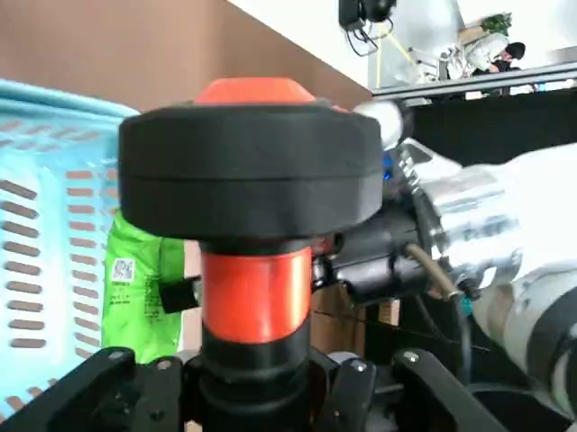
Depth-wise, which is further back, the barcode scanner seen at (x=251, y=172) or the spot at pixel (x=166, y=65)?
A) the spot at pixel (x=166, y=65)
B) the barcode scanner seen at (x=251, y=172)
A) the spot at pixel (x=166, y=65)
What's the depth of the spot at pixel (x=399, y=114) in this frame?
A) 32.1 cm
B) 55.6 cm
A) 32.1 cm
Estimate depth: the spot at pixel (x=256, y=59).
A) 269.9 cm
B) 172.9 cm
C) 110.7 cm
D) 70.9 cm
D) 70.9 cm
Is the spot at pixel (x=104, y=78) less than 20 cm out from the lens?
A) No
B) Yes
A) No
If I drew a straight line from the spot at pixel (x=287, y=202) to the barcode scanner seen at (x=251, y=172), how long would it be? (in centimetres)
1.0 cm.
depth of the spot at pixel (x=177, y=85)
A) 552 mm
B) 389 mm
A) 552 mm
